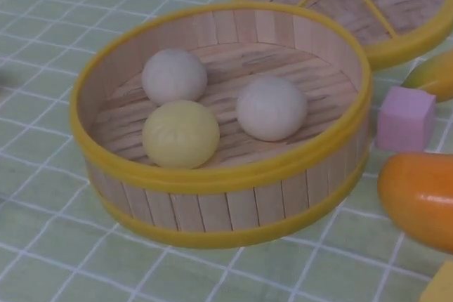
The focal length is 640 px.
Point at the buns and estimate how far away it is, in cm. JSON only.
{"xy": [173, 75], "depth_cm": 49.0}
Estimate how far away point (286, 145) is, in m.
0.457
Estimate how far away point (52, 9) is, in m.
0.716
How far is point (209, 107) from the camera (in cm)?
50.2
